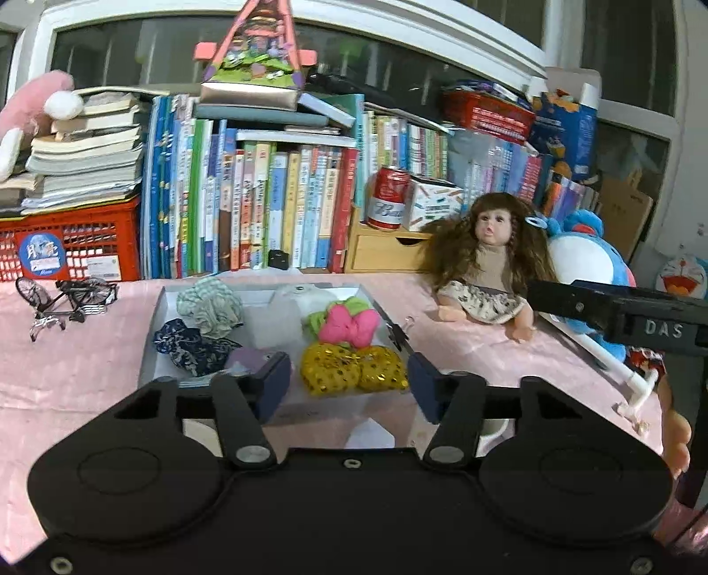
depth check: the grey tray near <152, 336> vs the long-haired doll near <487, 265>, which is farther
The long-haired doll.
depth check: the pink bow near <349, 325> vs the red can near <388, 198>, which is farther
The red can.
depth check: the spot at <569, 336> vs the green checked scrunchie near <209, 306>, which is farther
The spot at <569, 336>.
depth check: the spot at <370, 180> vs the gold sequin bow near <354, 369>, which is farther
The spot at <370, 180>.
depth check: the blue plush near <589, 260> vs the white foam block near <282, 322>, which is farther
The blue plush.
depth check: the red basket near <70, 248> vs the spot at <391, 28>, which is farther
The spot at <391, 28>.
